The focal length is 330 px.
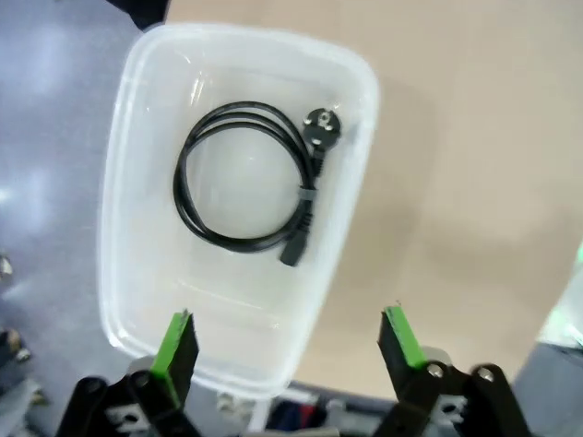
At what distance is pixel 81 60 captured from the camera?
117.9cm

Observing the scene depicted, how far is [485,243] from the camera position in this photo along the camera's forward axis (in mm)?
351

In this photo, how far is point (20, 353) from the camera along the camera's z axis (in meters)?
1.763

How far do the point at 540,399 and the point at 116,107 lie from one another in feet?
5.750

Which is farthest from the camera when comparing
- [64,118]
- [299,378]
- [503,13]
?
[64,118]

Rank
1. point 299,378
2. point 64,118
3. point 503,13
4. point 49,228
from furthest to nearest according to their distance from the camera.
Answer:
point 49,228
point 64,118
point 299,378
point 503,13

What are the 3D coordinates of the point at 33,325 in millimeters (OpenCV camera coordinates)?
(-1715, 707, 1669)

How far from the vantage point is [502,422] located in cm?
6.5

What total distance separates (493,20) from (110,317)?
21.26 inches

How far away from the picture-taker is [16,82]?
123.3cm

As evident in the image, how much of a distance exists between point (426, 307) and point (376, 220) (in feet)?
0.428

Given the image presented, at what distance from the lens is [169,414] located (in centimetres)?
7.3

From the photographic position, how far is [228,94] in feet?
1.098

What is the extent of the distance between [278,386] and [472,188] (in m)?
0.297

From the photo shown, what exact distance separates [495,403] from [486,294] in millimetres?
353

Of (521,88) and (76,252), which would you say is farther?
(76,252)

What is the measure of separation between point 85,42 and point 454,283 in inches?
63.99

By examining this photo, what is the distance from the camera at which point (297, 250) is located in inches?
13.84

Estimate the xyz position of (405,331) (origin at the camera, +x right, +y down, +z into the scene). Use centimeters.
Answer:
(4.2, 4.1, 11.4)

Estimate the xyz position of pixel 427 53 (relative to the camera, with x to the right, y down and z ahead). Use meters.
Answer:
(0.144, -0.175, 0.305)

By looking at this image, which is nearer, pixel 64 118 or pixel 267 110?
pixel 267 110

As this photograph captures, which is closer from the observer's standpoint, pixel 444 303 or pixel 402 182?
pixel 402 182

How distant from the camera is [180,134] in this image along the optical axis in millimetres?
346
